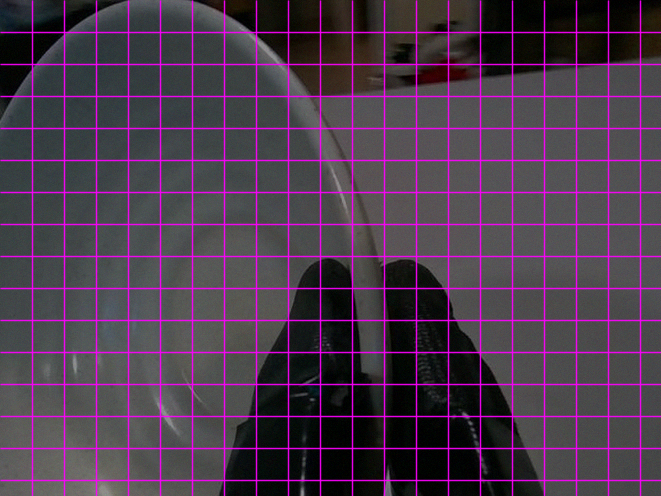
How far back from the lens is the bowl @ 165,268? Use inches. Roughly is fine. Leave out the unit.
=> 6
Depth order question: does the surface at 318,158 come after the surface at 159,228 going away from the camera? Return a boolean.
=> False
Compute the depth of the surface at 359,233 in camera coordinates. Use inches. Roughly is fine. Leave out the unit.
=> 3
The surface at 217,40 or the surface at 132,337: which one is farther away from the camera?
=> surface at 132,337
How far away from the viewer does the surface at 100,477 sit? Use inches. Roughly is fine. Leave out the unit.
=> 6
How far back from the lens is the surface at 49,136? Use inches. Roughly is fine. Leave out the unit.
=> 5
